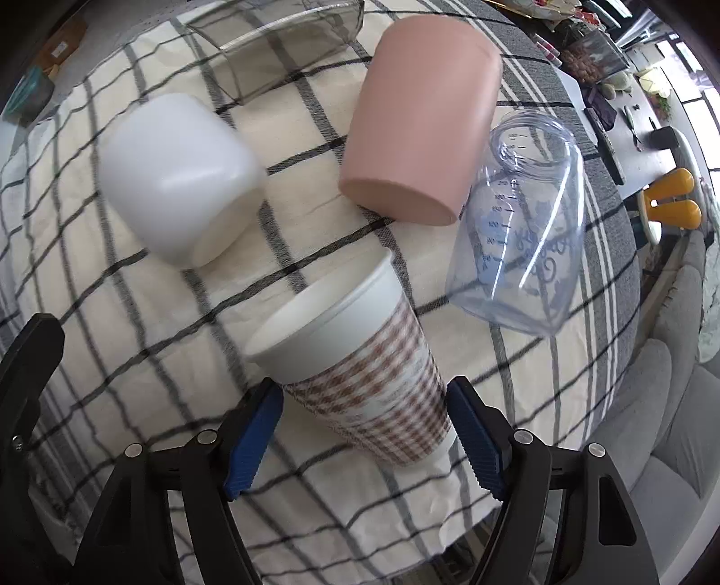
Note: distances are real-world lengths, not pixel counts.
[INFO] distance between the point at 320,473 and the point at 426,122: 19.8 cm
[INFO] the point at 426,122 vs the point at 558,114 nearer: the point at 426,122
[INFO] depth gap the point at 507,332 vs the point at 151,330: 4.4 cm
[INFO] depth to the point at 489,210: 12.0 cm
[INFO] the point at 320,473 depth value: 15.5 cm
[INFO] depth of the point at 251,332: 14.1 cm
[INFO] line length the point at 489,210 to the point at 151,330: 19.6 cm
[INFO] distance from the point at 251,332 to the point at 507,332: 16.2 cm
